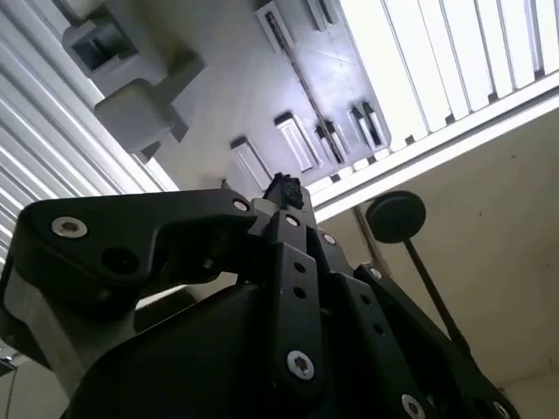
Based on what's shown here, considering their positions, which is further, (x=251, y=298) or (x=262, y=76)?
(x=262, y=76)

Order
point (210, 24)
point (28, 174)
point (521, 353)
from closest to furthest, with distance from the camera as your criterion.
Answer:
1. point (210, 24)
2. point (28, 174)
3. point (521, 353)

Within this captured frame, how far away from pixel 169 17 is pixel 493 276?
1722mm

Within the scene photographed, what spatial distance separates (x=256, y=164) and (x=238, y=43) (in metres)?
0.105

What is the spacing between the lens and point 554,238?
4.735ft

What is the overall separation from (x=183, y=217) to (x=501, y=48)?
32.4 cm

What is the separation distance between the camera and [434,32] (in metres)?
0.282

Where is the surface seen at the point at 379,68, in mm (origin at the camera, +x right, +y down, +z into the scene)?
(87, -121, 296)

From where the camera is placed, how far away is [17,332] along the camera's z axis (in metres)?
0.075

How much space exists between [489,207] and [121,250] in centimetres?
151.7

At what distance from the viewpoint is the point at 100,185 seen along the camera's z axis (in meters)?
0.350

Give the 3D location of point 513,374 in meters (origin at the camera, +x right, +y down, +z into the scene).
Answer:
(1.387, 0.983, 2.022)

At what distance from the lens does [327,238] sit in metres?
0.124

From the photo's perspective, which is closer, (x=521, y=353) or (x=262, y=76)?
(x=262, y=76)

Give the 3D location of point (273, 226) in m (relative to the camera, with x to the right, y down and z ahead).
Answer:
(-0.001, 0.006, 0.109)

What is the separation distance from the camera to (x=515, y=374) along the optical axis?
2.016 metres

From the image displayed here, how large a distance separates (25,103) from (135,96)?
21.2 cm

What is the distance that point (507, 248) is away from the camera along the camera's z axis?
4.778 ft

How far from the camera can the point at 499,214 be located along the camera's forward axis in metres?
1.350

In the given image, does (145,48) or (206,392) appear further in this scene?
(145,48)

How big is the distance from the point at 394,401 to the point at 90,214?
0.072 m

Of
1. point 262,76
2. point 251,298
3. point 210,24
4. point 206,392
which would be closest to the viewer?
point 206,392

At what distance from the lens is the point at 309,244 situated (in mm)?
122
